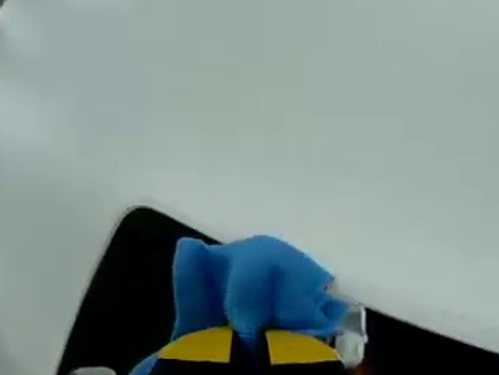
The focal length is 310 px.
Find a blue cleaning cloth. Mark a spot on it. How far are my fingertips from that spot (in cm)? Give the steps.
Where the fingertips would meet: pixel (261, 314), depth ≈ 12.8 cm
Blue cleaning cloth: pixel (254, 284), depth ≈ 11.0 cm
Ahead = object depth − fingertip depth = 11.0 − 12.8 = -1.8 cm
Right of the fingertips ≈ -0.4 cm
Down from the fingertips ≈ -2.0 cm
Straight-line distance = √(ahead² + right² + down²) = √((-1.8)² + (-0.4)² + (-2.0)²) = 2.7 cm
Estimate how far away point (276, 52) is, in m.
0.180
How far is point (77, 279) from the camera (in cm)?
16.5
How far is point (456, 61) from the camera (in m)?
0.149
